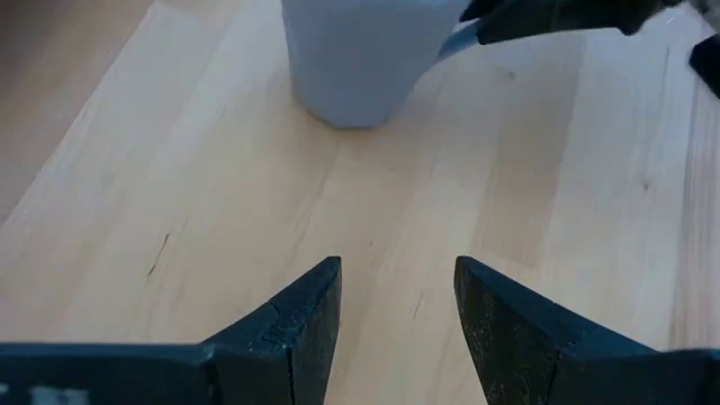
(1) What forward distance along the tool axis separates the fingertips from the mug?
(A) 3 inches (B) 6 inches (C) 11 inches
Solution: A
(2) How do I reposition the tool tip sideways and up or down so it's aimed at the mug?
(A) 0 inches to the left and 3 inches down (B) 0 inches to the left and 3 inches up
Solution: B
